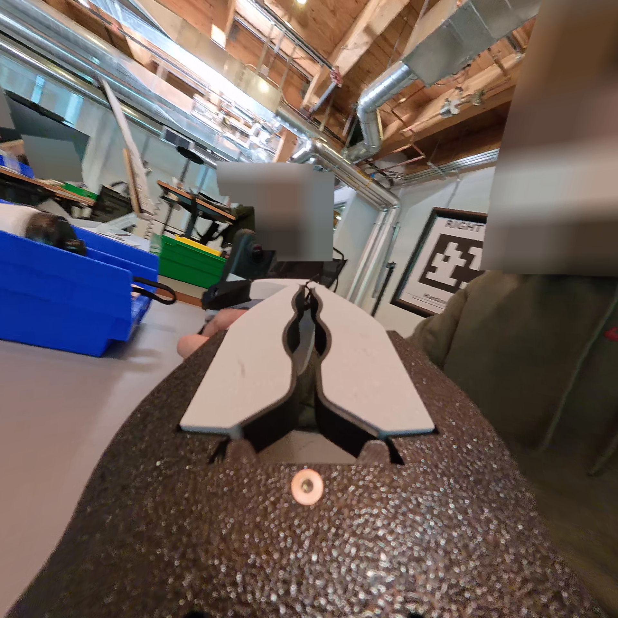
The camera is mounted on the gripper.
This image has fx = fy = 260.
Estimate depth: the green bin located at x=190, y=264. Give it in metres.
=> Depth: 0.766 m.
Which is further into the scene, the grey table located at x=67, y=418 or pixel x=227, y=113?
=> That would be pixel x=227, y=113.
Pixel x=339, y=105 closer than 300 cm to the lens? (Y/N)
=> N.
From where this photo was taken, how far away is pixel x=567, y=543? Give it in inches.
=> I'd say 8.6 in.
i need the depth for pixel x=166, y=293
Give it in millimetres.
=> Maybe 620 mm.
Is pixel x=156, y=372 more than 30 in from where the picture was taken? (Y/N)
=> N.
